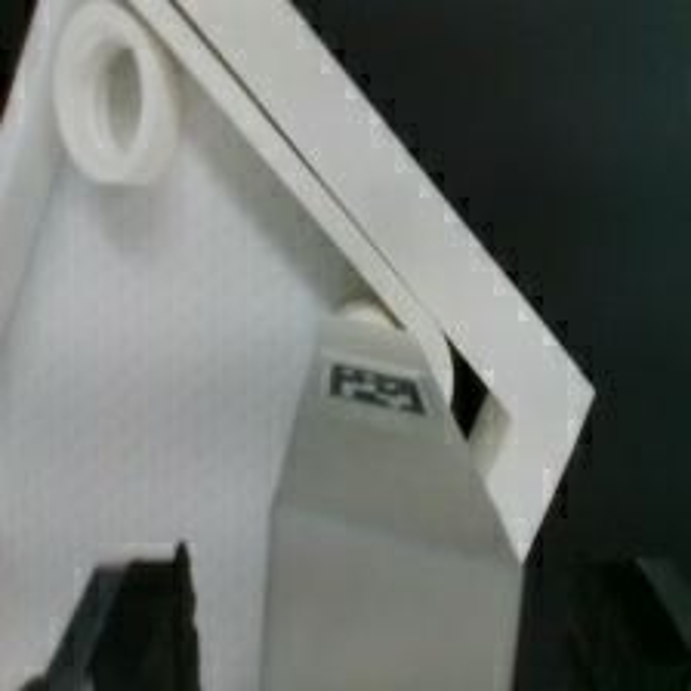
the leg @ (371,541) camera range (meters): 0.059
the slanted white panel @ (124,340) observed depth (meters): 0.191
viewer distance to the surface at (294,470) (meters): 0.068
